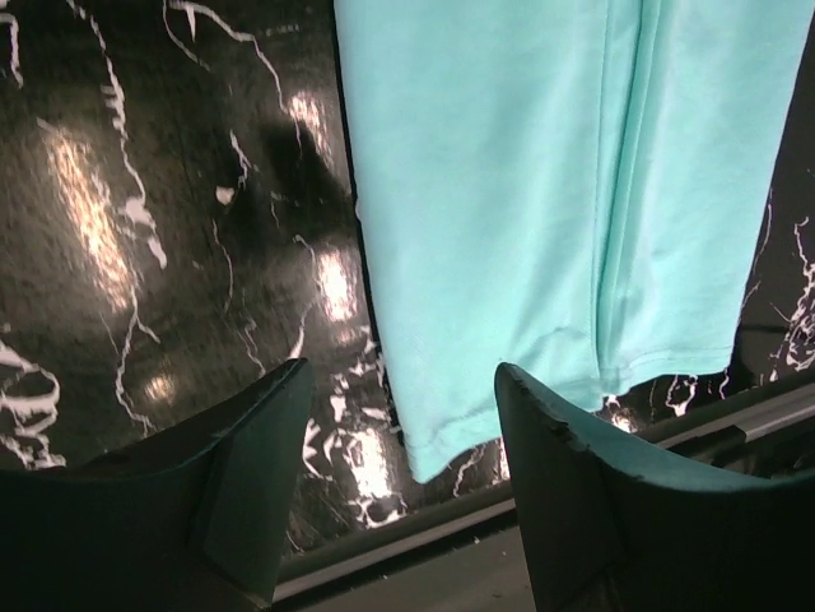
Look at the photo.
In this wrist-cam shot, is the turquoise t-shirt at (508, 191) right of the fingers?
yes

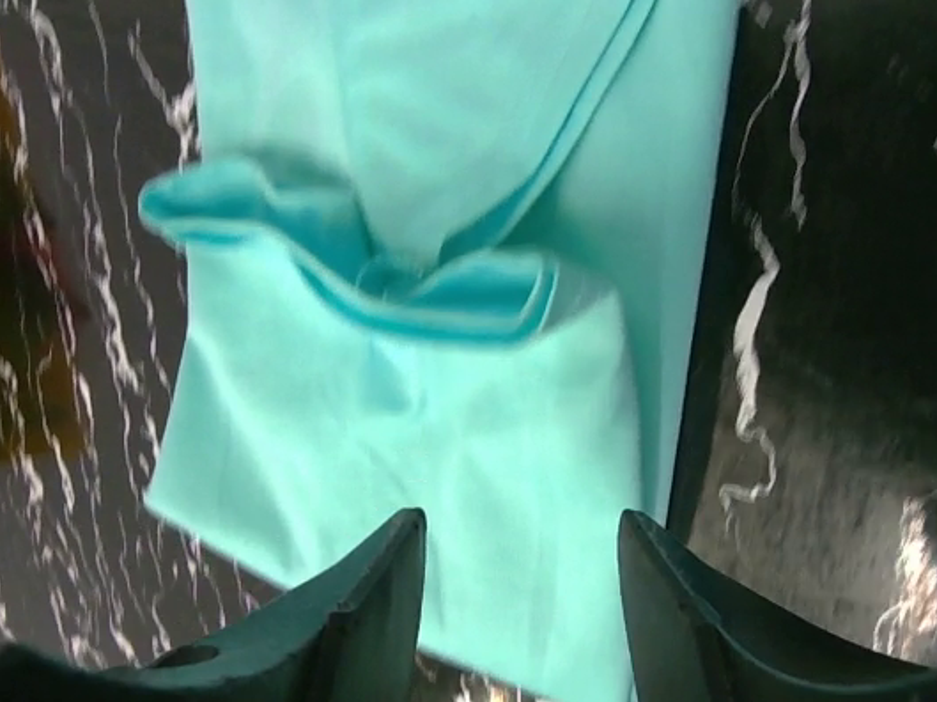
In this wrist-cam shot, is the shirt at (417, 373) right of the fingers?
no

